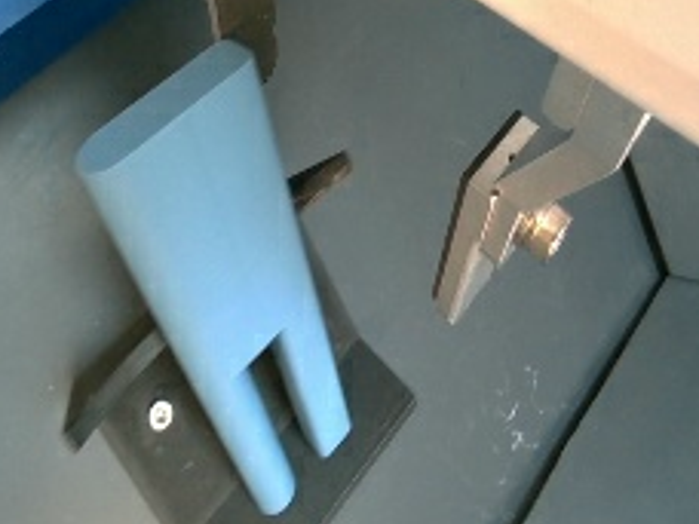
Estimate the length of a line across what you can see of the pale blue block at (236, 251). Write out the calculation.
Actual span ≈ 14.7 cm
Endpoints: (153, 92), (336, 442)
Span in pixels = √((336 - 153)² + (442 - 92)²) = 395 px
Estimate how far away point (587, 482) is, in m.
0.317
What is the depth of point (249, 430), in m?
0.186
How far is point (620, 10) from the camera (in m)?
0.067
